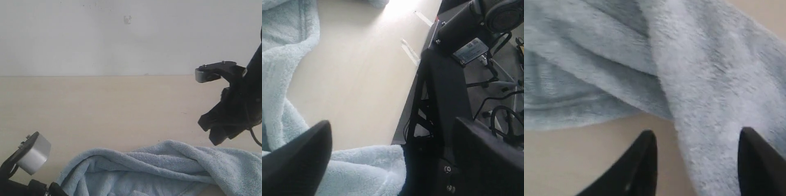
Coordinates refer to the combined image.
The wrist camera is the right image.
From the fingertips, the distance to the towel seen at x=733, y=86 comes to 8.8 centimeters.
